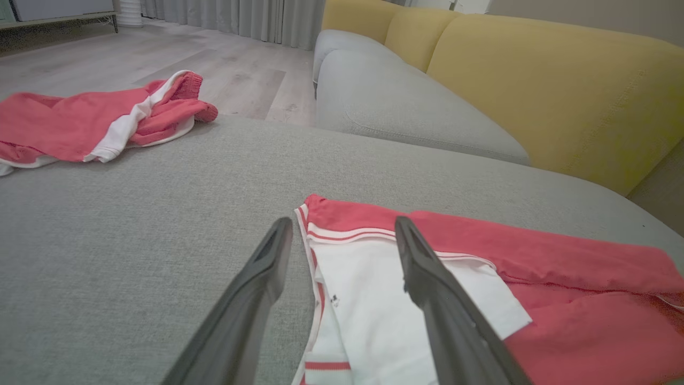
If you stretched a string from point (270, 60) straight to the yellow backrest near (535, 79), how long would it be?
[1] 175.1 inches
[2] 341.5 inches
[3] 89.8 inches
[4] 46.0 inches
[3] 89.8 inches

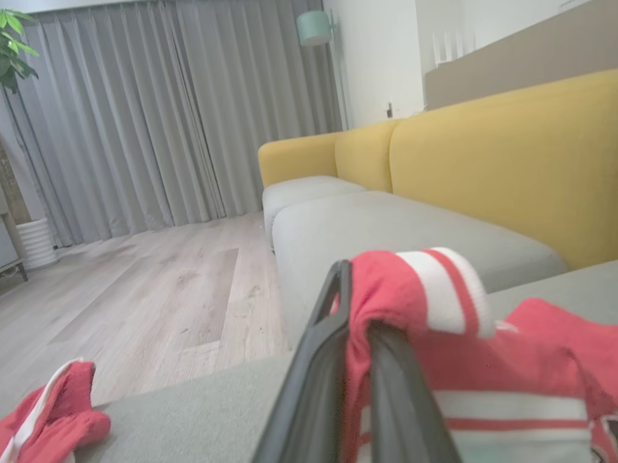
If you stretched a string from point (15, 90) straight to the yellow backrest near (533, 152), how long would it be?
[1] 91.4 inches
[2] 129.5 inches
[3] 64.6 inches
[2] 129.5 inches

